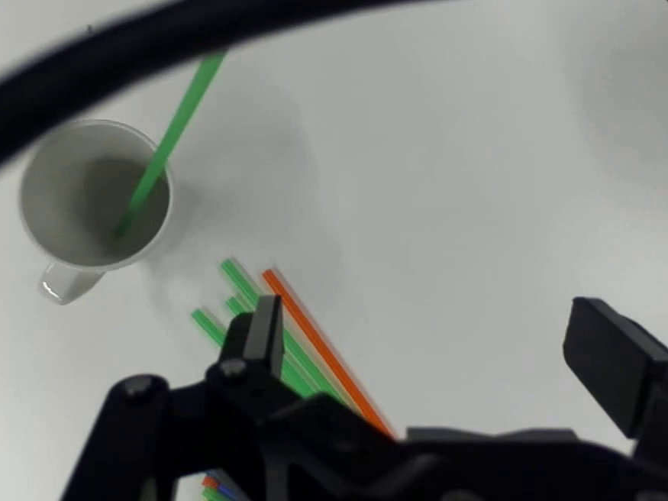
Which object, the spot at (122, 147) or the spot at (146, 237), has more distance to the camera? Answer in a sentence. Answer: That would be the spot at (146, 237).
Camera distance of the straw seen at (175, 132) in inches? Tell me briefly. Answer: Somewhere near 12 in.
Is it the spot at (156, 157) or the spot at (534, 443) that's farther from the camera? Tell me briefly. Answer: The spot at (156, 157), by depth.
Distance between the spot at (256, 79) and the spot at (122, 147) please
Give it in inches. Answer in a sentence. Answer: The distance is about 5 in.
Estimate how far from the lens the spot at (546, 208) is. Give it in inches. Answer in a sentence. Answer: The depth is 17 in.
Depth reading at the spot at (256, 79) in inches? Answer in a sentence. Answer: The camera is 16 in from the spot at (256, 79).
